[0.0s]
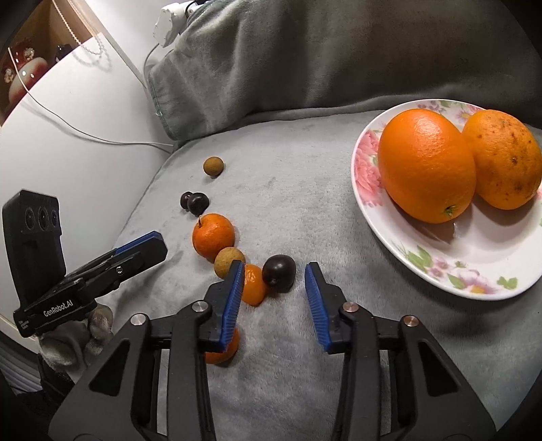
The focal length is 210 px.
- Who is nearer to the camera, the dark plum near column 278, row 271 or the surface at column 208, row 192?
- The dark plum near column 278, row 271.
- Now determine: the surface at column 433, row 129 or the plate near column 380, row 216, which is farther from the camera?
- The plate near column 380, row 216.
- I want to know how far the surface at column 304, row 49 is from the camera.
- 19.2 cm.
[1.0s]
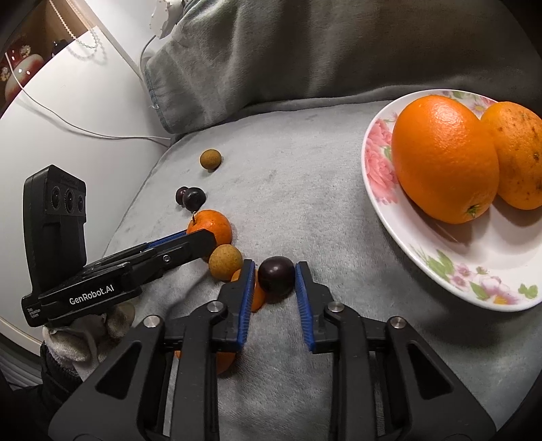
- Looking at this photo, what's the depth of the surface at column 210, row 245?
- 14.7 cm.
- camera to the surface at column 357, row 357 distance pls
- 5.0 cm.
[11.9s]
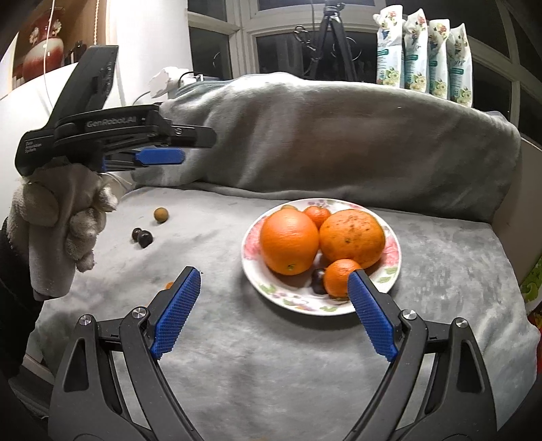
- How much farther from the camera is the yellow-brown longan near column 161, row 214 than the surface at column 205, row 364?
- 18.9 cm.
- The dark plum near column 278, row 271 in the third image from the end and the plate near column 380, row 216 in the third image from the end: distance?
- 7.1 cm.
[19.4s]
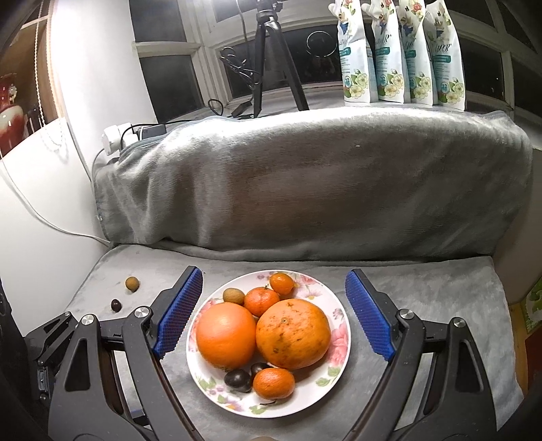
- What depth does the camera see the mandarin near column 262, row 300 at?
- 21.3 cm.
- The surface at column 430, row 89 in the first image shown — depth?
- 15.8 cm.
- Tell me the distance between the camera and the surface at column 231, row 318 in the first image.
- 8.0 cm.
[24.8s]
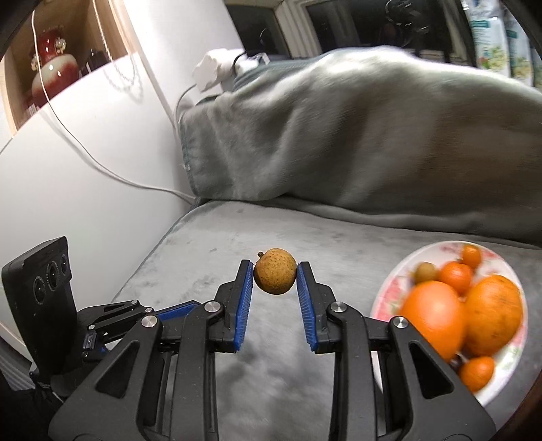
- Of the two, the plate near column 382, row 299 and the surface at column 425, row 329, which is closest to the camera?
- The surface at column 425, row 329.
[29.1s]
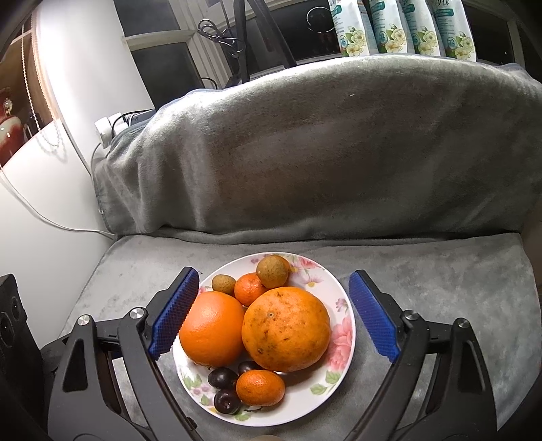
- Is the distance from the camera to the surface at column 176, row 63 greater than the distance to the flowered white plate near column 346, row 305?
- Yes.
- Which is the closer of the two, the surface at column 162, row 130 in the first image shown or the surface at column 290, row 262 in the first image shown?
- The surface at column 290, row 262 in the first image shown.
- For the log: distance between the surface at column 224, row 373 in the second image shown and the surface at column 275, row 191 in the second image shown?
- 14.8 cm.
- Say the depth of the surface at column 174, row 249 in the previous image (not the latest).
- 36.2 cm.
